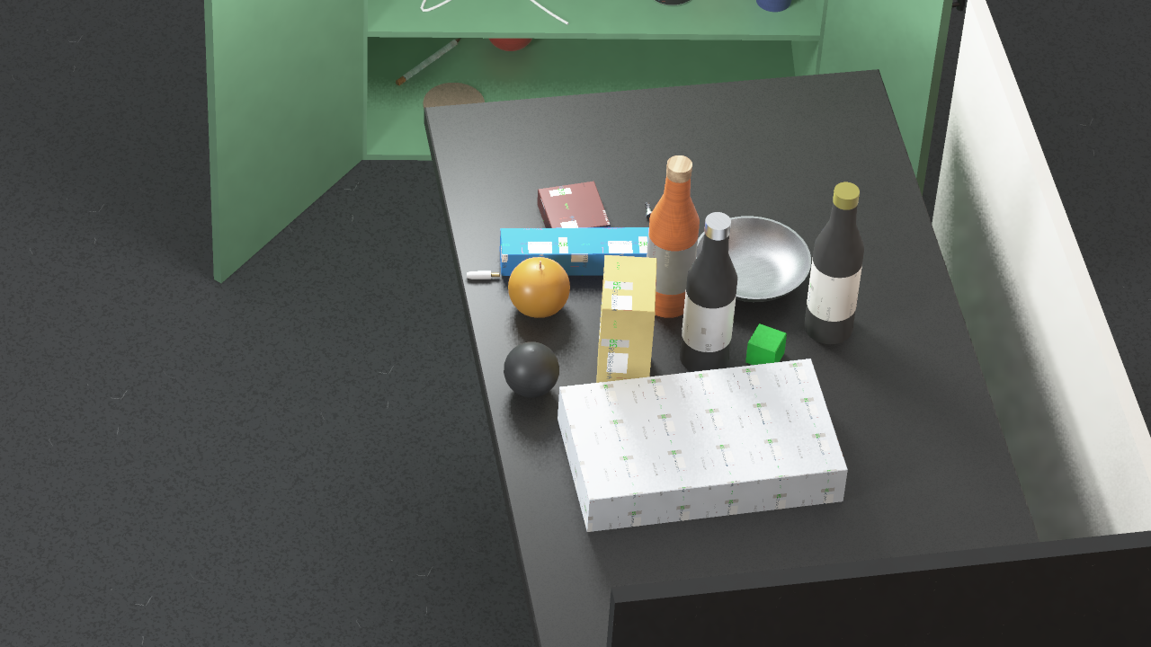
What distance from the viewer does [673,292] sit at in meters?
4.51

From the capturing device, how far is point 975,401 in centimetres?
447.0

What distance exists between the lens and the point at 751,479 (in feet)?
14.07

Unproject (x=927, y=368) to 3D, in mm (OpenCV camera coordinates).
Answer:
(427, 55, 4504)

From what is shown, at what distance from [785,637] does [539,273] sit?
0.97 meters

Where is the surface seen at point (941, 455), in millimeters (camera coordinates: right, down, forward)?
(434, 156, 4406)

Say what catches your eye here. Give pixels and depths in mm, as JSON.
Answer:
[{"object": "box", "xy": [627, 318], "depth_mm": 4327}, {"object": "bowl", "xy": [765, 258], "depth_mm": 4619}]

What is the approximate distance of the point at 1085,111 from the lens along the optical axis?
577.9cm

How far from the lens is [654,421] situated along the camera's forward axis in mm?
4345

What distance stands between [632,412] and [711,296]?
0.554ft

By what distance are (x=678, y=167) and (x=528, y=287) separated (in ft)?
0.81

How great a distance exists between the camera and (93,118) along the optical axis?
5.67 meters

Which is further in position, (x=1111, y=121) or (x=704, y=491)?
(x=1111, y=121)

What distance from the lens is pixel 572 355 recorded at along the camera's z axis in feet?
14.74

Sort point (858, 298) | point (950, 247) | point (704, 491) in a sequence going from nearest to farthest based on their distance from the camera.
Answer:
point (704, 491) → point (858, 298) → point (950, 247)

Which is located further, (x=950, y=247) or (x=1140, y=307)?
(x=1140, y=307)

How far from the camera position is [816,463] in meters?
4.31

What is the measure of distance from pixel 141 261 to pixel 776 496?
4.805 feet
